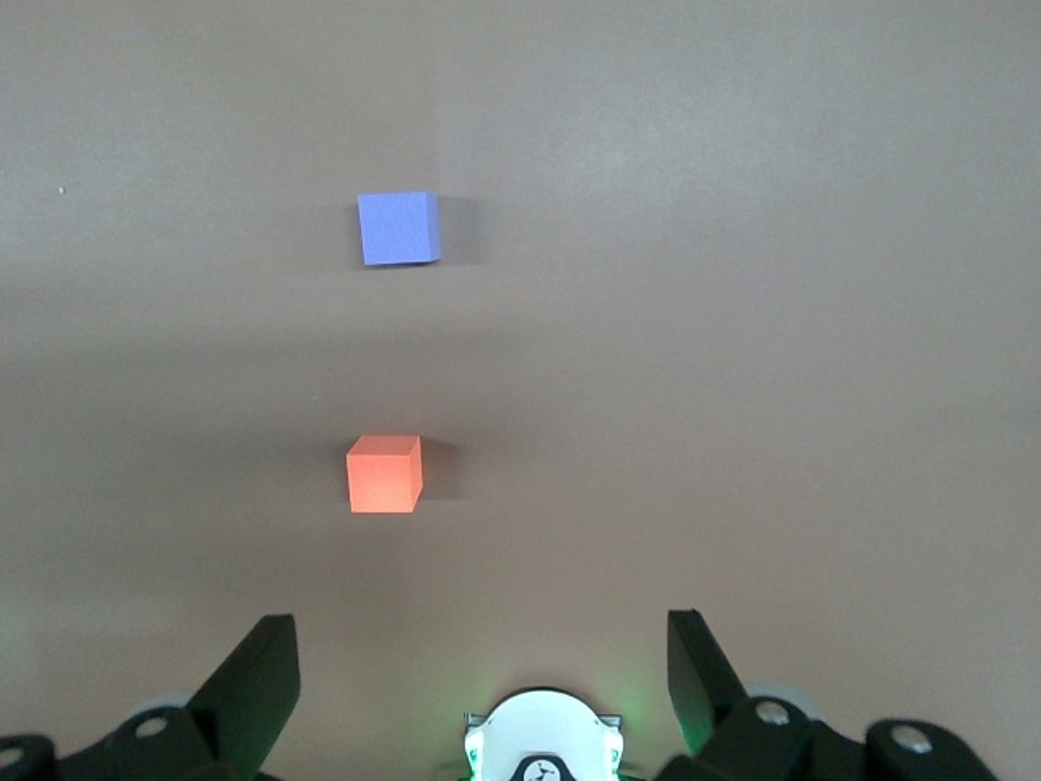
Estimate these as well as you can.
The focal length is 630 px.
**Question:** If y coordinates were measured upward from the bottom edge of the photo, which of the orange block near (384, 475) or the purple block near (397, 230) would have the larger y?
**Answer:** the purple block

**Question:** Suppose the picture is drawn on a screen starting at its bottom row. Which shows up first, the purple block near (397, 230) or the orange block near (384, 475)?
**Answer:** the orange block

